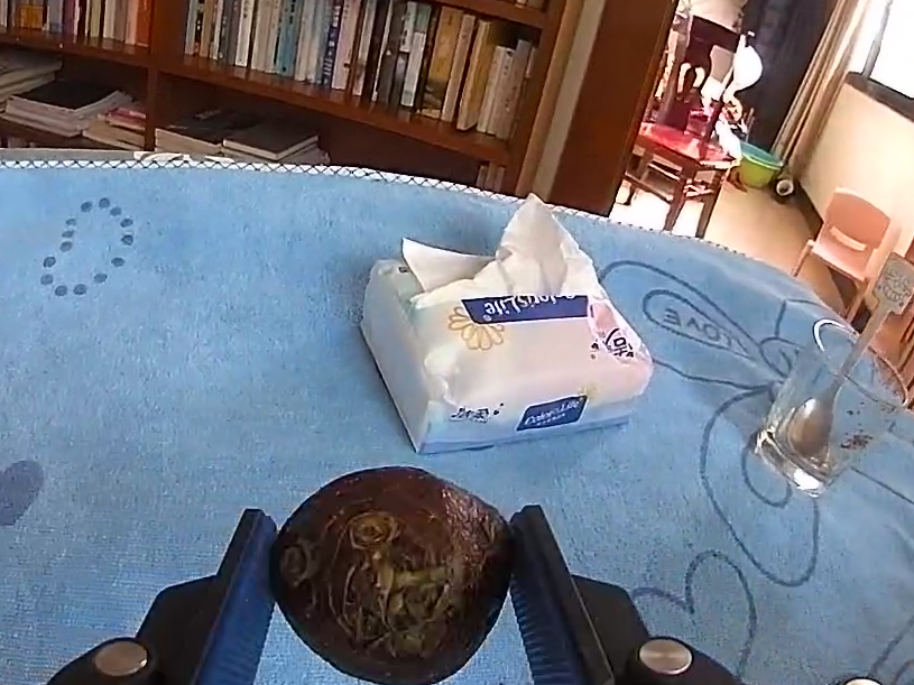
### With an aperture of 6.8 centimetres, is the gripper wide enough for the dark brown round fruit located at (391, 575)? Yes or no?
yes

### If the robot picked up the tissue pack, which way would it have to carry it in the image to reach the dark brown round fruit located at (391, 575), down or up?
down

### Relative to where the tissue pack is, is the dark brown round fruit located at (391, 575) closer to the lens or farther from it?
closer

